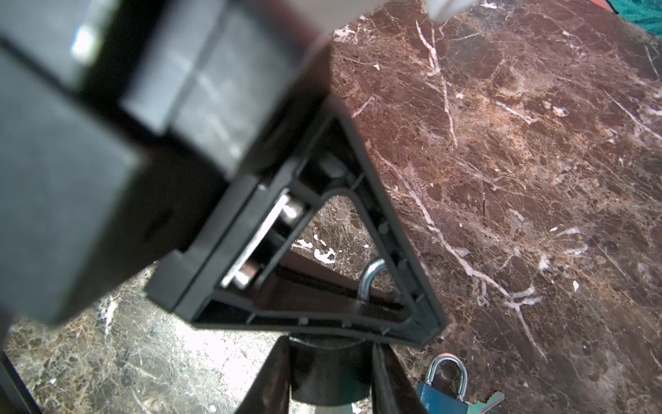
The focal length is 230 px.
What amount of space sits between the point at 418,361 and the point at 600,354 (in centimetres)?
15.6

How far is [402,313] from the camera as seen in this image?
8.5 centimetres

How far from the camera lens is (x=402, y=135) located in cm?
25.5

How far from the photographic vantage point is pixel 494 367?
0.197 m

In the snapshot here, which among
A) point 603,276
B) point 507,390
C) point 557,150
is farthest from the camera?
point 557,150

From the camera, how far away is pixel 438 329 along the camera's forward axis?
8.0cm

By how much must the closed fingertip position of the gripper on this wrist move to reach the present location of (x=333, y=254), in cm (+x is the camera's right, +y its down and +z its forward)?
(0.6, -1.4, 12.9)

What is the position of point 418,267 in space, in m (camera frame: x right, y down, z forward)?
(0.027, 0.015, 0.069)

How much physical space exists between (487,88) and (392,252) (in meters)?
0.300

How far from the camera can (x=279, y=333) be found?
206 mm

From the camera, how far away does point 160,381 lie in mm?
198

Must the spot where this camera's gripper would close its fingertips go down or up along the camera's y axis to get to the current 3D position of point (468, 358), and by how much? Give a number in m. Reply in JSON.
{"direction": "down", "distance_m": 0.065}

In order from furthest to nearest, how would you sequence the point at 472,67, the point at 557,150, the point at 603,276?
1. the point at 472,67
2. the point at 557,150
3. the point at 603,276

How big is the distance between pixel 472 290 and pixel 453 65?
242 mm

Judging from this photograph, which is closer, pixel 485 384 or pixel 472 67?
pixel 485 384

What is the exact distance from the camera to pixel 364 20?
298 millimetres

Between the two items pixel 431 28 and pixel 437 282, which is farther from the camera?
pixel 431 28

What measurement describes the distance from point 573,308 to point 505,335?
6.9cm

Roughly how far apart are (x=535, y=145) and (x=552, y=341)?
0.181 m

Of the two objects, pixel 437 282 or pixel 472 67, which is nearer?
pixel 437 282

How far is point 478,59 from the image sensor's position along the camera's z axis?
0.917ft

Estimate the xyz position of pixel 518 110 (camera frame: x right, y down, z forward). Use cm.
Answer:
(21.4, -11.0, 26.1)

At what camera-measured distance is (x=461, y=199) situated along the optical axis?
0.236 m

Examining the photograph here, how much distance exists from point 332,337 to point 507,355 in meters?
0.207

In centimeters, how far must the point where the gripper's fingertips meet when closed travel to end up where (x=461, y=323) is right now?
16.9

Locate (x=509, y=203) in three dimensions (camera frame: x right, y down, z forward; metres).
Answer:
(0.183, -0.011, 0.234)

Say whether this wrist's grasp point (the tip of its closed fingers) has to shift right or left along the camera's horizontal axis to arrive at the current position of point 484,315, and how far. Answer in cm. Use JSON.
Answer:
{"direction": "right", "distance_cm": 14.1}
